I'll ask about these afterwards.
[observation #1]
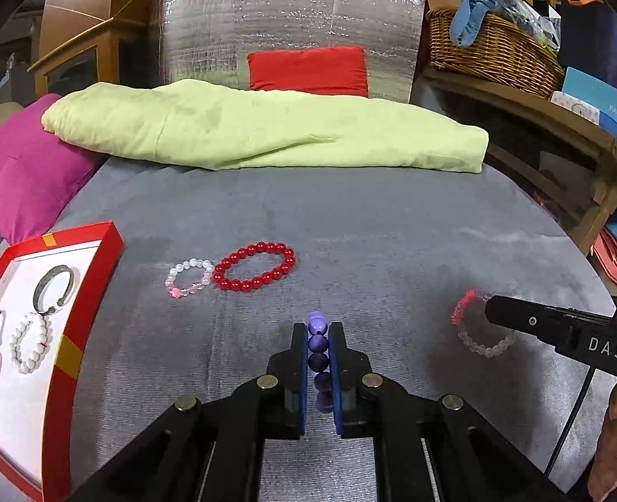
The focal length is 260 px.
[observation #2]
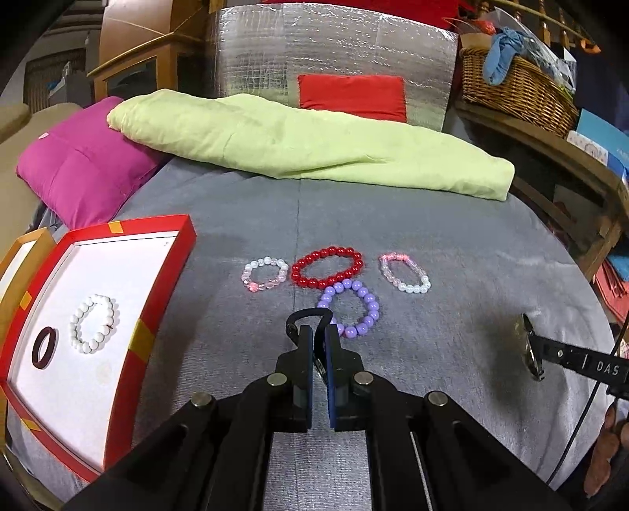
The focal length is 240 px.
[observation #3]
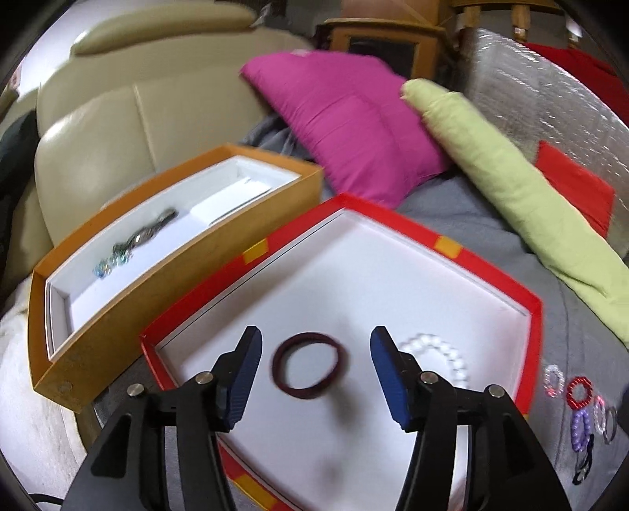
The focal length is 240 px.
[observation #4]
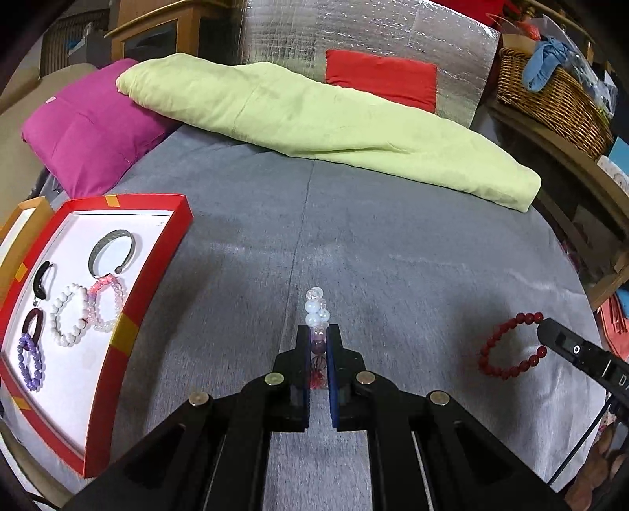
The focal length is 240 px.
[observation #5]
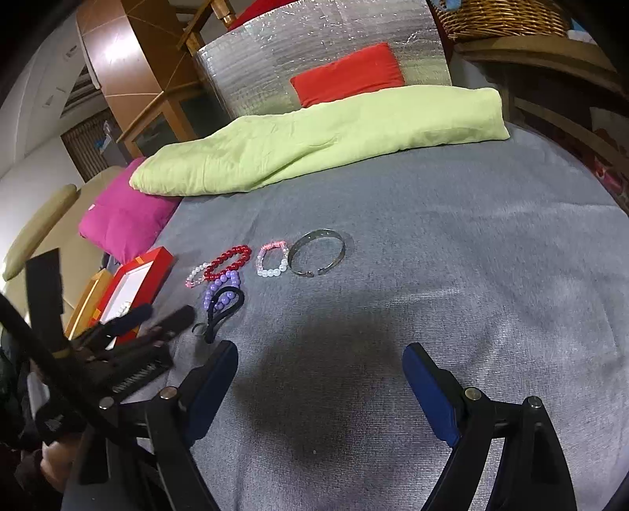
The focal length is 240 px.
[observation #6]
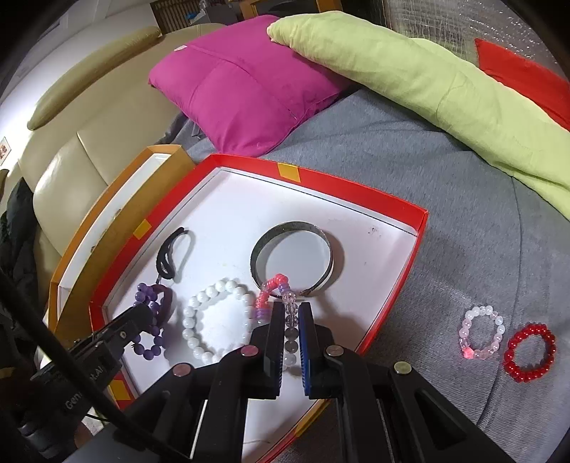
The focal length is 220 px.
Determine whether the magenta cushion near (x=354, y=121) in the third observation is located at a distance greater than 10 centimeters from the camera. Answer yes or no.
Yes.
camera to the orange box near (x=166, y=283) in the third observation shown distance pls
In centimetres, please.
Roughly 16.0 centimeters.
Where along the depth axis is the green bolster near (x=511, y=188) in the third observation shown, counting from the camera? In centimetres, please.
Roughly 27.0 centimeters.
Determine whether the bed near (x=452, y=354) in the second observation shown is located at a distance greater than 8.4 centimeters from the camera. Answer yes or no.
Yes.
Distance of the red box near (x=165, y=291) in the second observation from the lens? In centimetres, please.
Roughly 18.2 centimeters.
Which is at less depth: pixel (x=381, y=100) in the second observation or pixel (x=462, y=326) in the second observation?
Pixel (x=462, y=326) in the second observation.
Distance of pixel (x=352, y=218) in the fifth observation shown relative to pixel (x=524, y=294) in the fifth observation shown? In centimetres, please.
Roughly 20.0 centimeters.
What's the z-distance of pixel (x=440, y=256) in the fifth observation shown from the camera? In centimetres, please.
Roughly 19.2 centimeters.
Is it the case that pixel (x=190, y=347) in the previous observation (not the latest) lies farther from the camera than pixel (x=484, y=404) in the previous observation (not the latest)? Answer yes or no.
Yes.
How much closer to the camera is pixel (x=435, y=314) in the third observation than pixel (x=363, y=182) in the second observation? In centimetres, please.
20.8 centimeters.
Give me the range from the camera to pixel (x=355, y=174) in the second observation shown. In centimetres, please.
Roughly 39.7 centimeters.
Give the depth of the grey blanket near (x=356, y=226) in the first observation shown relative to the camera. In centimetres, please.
Roughly 28.0 centimeters.
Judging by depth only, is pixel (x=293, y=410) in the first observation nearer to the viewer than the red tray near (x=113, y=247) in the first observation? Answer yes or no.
Yes.
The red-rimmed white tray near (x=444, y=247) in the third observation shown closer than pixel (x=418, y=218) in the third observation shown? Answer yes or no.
Yes.
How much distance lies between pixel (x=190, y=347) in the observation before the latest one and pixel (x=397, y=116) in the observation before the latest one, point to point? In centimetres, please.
Roughly 47.5 centimeters.
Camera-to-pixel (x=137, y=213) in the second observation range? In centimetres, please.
Roughly 29.1 centimeters.
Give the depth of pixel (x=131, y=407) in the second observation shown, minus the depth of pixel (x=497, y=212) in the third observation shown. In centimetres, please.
-22.7 centimeters.
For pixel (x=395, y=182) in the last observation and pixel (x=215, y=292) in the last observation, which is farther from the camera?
Pixel (x=395, y=182) in the last observation.
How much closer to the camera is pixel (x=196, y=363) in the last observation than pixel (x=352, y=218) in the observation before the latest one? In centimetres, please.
13.3 centimeters.
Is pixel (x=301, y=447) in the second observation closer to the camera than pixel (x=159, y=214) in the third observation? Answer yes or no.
Yes.
